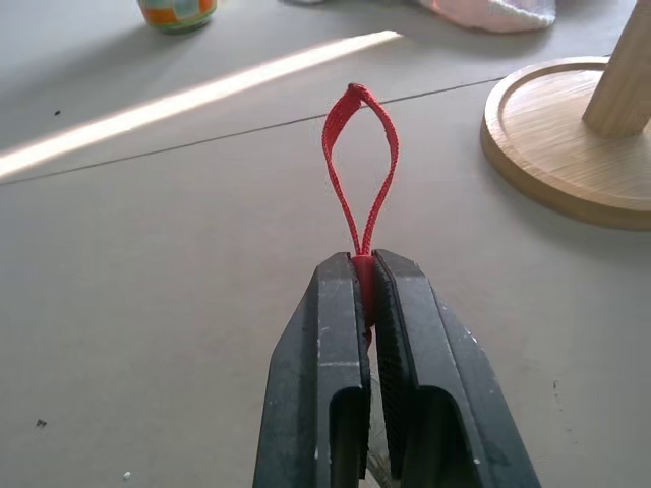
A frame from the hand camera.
(1) the depth at the spot at pixel (381,76), in inches? Roughly is fine. Reply in plain English.
Solution: The camera is 11 inches from the spot at pixel (381,76).
(2) How far is the spot at pixel (342,315) from me, looking through this camera, in inches? Roughly is fine. Reply in plain English.
Solution: I'd estimate 3 inches.
(3) What distance separates the spot at pixel (343,303) from the camera, in inches? Roughly is fine. Reply in plain English.
Solution: Around 3 inches.
(4) i need the depth for the spot at pixel (351,316)
Measure in inches. Roughly is fine. Reply in plain English.
Solution: Depth: 3 inches.
(5) How far off is the spot at pixel (571,304) from whoever took this picture, in inches? Roughly is fine. Reply in plain English.
Solution: It's about 6 inches away.
